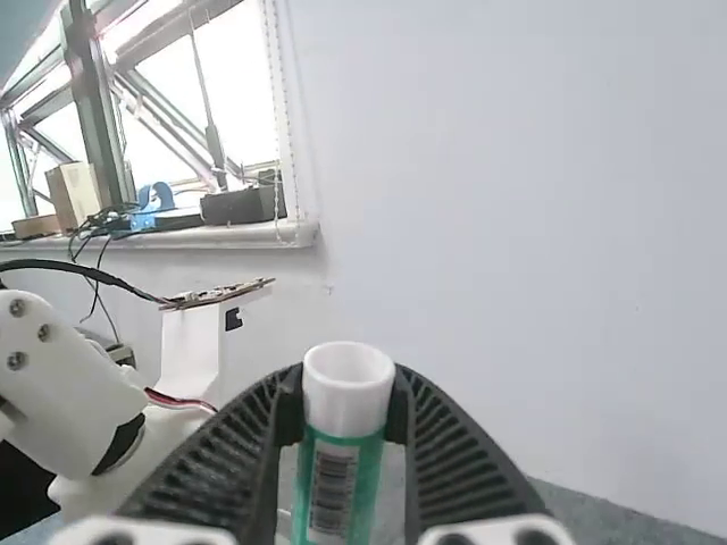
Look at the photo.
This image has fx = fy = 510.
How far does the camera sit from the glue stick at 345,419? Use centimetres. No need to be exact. 11 cm
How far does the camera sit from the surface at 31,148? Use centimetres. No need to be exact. 190 cm
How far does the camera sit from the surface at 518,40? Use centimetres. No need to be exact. 49 cm
